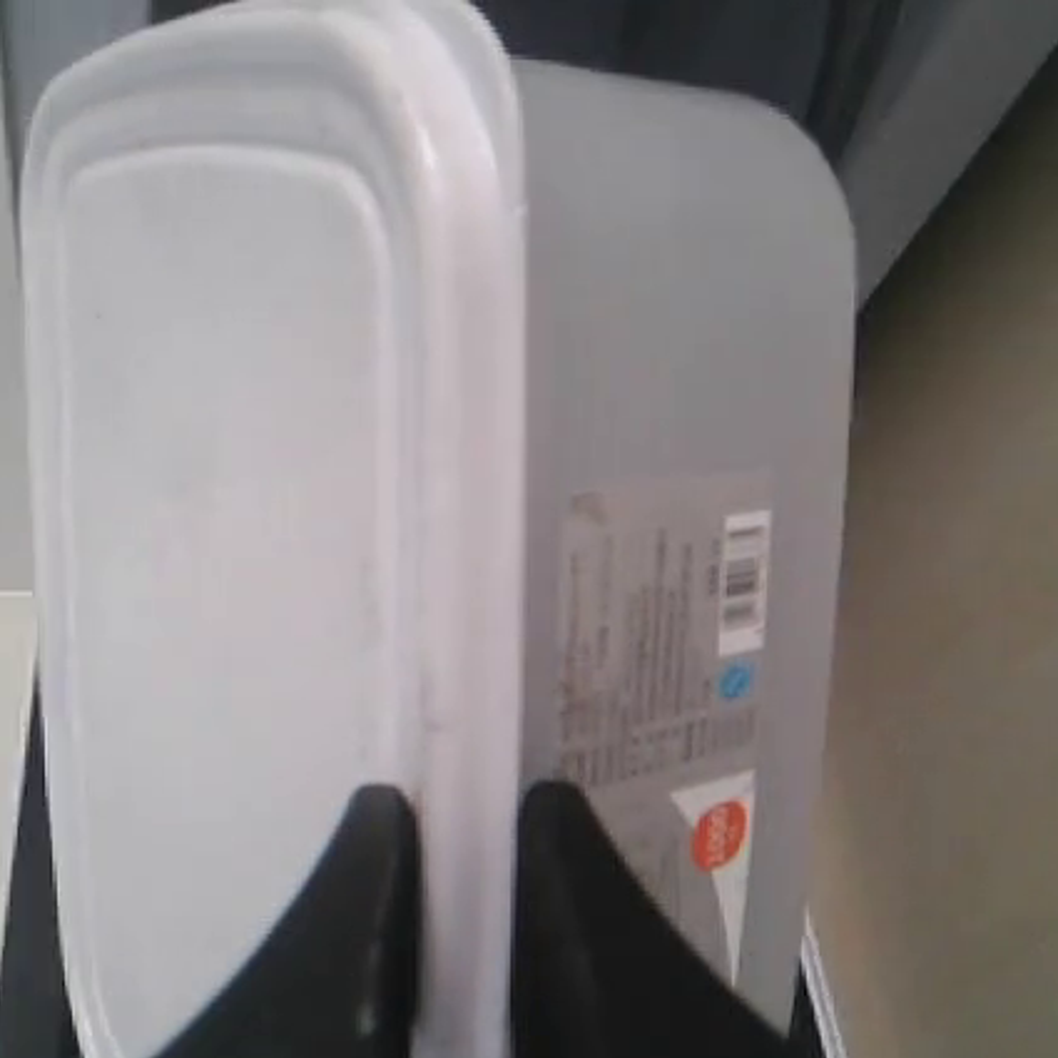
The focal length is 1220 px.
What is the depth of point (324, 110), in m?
0.124
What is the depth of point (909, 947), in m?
0.364
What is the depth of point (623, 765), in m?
0.129
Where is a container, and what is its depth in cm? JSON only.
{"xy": [439, 411], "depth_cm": 11.0}
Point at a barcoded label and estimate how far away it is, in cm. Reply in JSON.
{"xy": [745, 561], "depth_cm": 14.2}
